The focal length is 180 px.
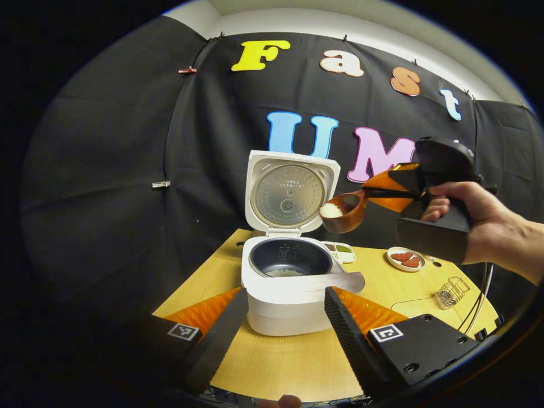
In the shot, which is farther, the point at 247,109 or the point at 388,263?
the point at 247,109

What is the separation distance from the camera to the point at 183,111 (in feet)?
2.397

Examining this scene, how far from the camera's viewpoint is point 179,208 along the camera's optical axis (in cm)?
86.3

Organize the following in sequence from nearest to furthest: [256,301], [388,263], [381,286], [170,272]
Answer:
[256,301] < [381,286] < [388,263] < [170,272]

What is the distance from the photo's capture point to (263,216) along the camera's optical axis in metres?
0.494

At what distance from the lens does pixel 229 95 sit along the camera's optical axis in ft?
2.372

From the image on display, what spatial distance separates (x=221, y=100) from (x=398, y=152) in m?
0.919

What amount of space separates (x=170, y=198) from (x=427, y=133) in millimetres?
1427

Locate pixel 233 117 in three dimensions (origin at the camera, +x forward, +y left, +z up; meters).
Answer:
(0.760, 0.188, 0.466)

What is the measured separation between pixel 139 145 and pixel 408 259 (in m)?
1.326

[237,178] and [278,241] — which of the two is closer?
[278,241]

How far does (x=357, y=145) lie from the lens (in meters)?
0.729

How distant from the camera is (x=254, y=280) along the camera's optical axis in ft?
0.895

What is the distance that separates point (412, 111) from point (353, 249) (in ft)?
2.905

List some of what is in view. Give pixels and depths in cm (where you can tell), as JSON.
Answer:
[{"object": "wire chopstick holder", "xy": [449, 293]}, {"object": "dark pot", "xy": [289, 261], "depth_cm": 51.8}, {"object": "white rice cooker", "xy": [287, 297], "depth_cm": 24.6}, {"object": "wooden spoon", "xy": [341, 211]}, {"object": "wooden table", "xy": [284, 362]}]

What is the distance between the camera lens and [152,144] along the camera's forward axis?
2.206 ft

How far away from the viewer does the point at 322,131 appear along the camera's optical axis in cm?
73.1

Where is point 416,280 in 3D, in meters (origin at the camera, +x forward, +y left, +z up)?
(0.473, -0.553, -0.338)
